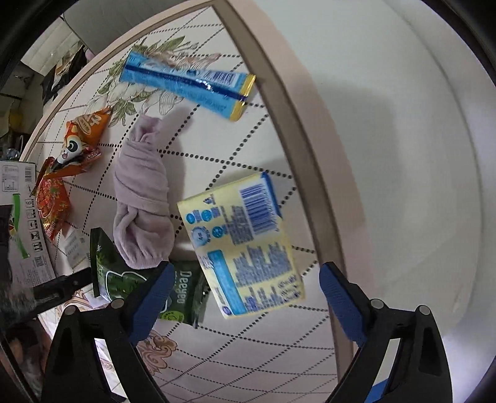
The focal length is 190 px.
Operator: Looking at the yellow tissue pack @ column 241, row 238, how wide is it (centimetres)?
Robot: 5cm.
Operator: I want to know how far the rolled lilac sock is from the camera. (in centimetres)
Robot: 13cm.
Operator: Estimate the real-world distance between the blue tube pack @ column 186, row 83 and the green snack bag @ column 124, row 278. (in centimetres)
Robot: 17cm.
